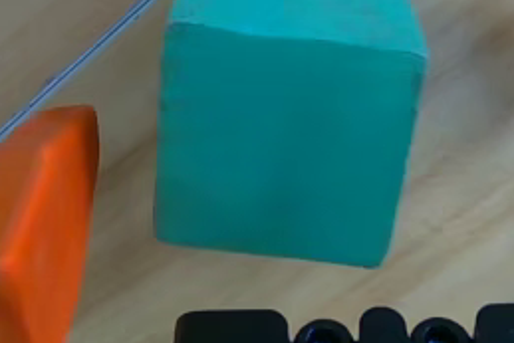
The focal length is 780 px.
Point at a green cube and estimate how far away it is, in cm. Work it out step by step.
Position in the image: (294, 68)
Endpoints: (162, 97), (412, 126)
Span in pixels = sqrt((412 - 162)^2 + (126 - 97)^2) = 252 px
Real span ≈ 3.9 cm
Distance from the camera = focal length * real span / span in pixels = 780 * 3.9 / 252 = 12.1 cm
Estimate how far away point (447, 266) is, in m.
0.18
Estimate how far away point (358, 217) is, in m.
0.13
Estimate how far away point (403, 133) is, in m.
0.12
